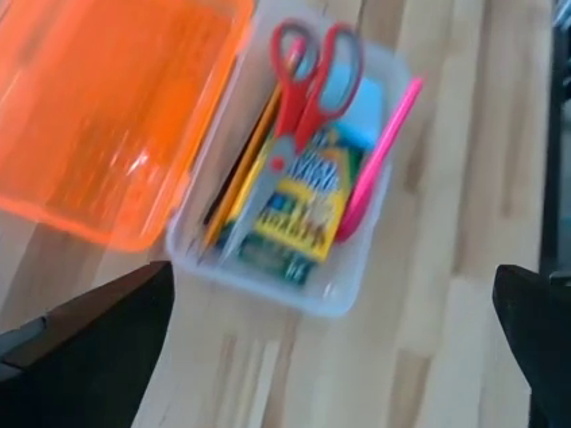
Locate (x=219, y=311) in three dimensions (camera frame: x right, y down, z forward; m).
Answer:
(-0.045, 0.067, 0.306)

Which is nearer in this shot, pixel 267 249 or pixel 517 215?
pixel 267 249

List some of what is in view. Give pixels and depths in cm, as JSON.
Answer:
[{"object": "red-handled scissors", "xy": [312, 66], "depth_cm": 31.3}, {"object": "pencil", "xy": [236, 176], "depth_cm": 31.3}, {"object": "pink-red pen", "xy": [378, 151], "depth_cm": 32.6}, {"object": "crayon pack", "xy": [304, 211], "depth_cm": 30.6}]

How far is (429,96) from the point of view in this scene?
0.405 meters

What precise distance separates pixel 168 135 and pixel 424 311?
24.3cm

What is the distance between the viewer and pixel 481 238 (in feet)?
1.267

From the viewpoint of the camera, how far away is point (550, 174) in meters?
0.429

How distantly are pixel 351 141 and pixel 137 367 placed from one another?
0.879 ft

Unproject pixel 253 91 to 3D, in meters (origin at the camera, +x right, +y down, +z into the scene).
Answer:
(-0.024, -0.093, 0.332)

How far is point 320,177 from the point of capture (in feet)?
1.037

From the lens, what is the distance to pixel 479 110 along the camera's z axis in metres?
0.420

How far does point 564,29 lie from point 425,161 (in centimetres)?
27.9

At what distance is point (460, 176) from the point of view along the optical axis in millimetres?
395

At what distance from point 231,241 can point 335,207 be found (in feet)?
0.256

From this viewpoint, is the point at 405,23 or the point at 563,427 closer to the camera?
the point at 563,427

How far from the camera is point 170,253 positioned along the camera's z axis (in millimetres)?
276

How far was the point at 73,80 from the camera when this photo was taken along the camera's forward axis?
31.1cm

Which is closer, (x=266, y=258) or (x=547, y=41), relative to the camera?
(x=266, y=258)
